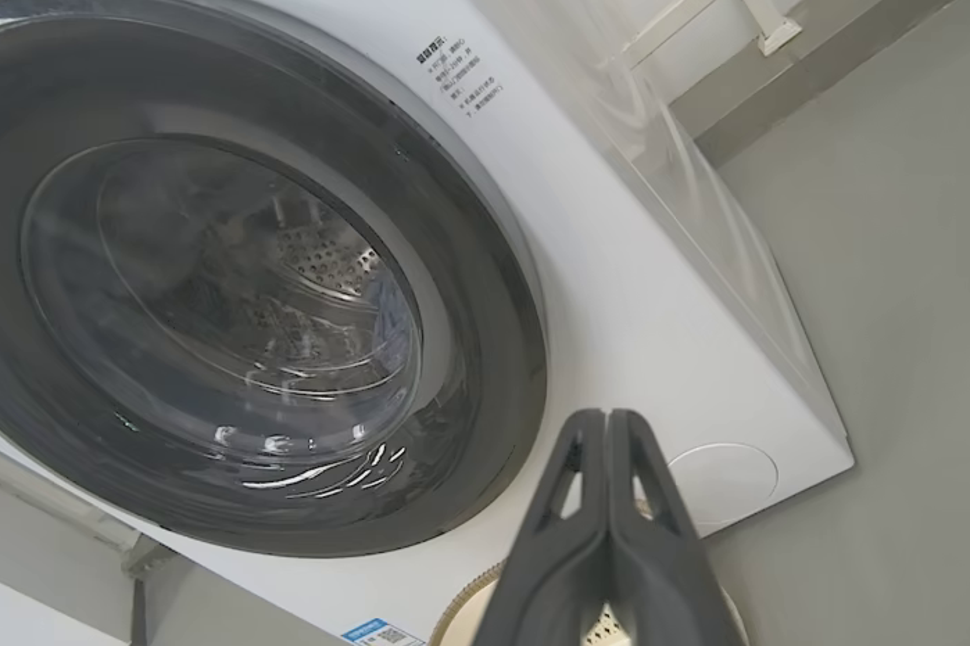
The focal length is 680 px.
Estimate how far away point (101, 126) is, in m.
0.387
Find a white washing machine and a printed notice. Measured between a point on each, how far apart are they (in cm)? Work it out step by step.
White washing machine: at (250, 223), depth ≈ 48.2 cm
Printed notice: at (448, 57), depth ≈ 38.0 cm
Difference in the image plane ≈ 18.0 cm
Depth difference = 48.2 − 38.0 = 10.2 cm
Distance = √(difference in the image plane² + depth difference²) = √(18.0² + 10.2²) = 20.7 cm
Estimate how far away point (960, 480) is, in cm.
51.1
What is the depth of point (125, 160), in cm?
42.3
